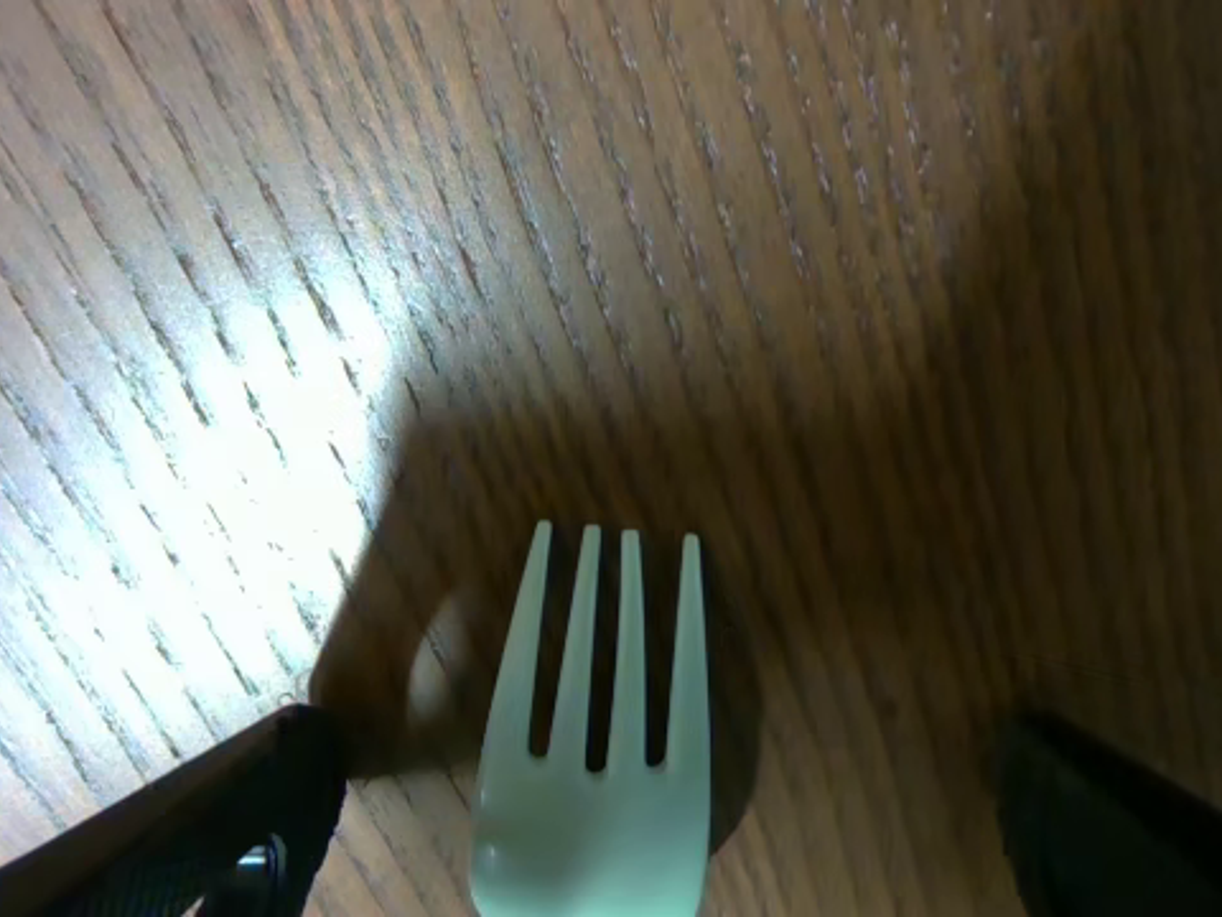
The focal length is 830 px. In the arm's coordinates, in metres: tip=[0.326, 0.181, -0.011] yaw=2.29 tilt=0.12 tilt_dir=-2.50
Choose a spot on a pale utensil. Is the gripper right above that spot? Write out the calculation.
Pale utensil: at (589, 839)
Going straight down, the gripper lands at: (652, 752)
Error right in the image ≈ -0.006 m
Error up in the image ≈ -0.004 m
Image right, in the arm's axes = (cos(yaw), sin(yaw)) = (cos(2.29), sin(2.29)) = (-0.659, 0.752)
Image up, in the arm's axes = (-sin(yaw), cos(yaw)) = (-0.752, -0.659)
Move = error right × image right + error up × image up = -0.006 × (-0.659, 0.752) + (-0.004) × (-0.752, -0.659) = (0.007, -0.002) m
Goal = tip + move = (0.326, 0.181) + (0.007, -0.002) = (0.333, 0.179) m
Distance to move = √(0.007² + (-0.002)²) = 0.007 m
Lined up (within 0.02 m)? 0.007 < 0.02, so yes
